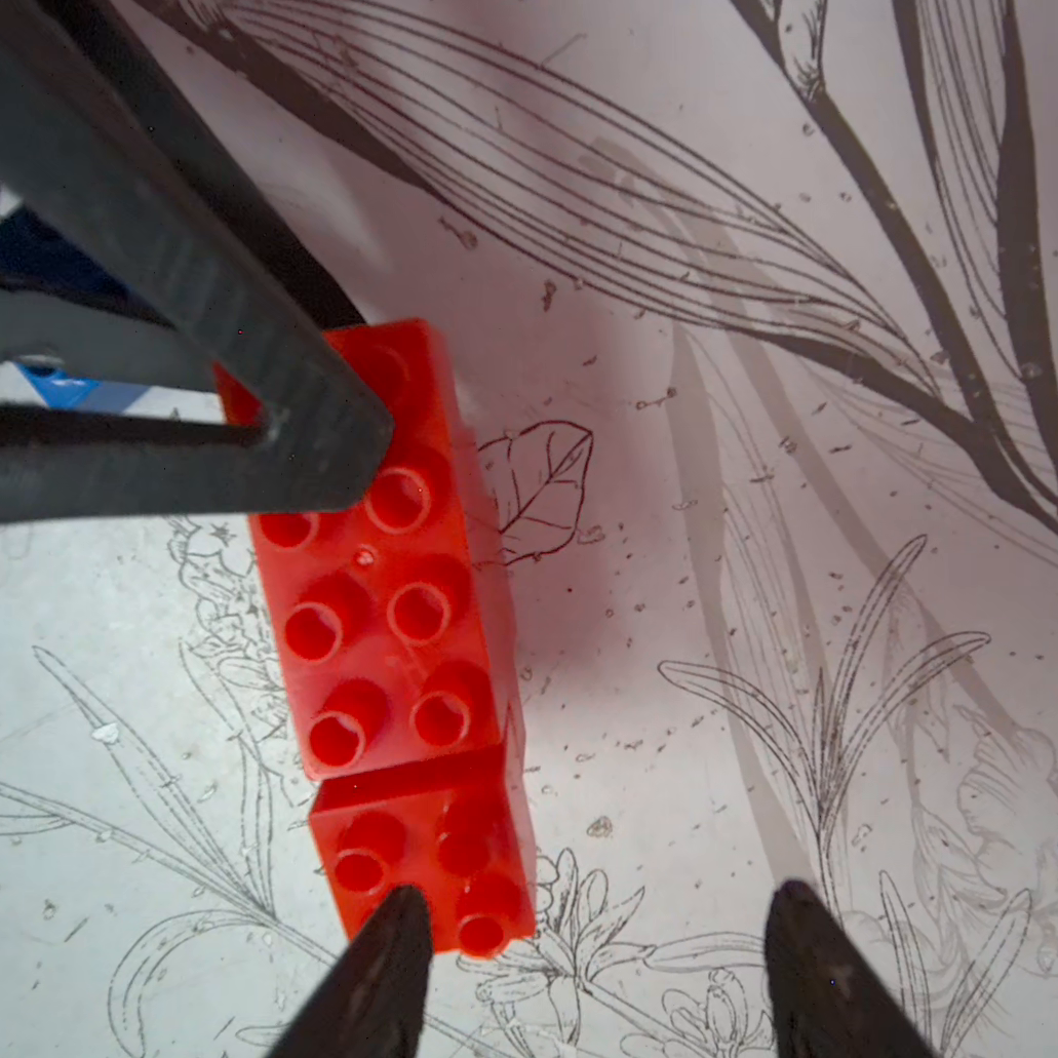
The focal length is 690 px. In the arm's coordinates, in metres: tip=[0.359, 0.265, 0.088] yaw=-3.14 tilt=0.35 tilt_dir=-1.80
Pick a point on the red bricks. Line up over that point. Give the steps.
Red bricks: pixel (393, 611)
Spot straight below the gripper: (577, 710)
Error right in the picture ≈ -0.030 m
Error up in the picture ≈ 0.038 m
Picture right, in the arm's axes = (cos(yaw), sin(yaw)) = (cos(-3.14), sin(-3.14)) = (-1.000, -0.002)
Picture up, in the arm's axes = (-sin(yaw), cos(yaw)) = (0.002, -1.000)
Move = error right × picture right + error up × picture up = -0.030 × (-1.000, -0.002) + 0.038 × (0.002, -1.000) = (0.030, -0.038) m
Goal = tip + move = (0.359, 0.265) + (0.030, -0.038) = (0.389, 0.227) m
Distance to move = √(0.030² + (-0.038)²) = 0.048 m
Lined up before moving (within 0.02 m)? 0.048 ≥ 0.02, so no
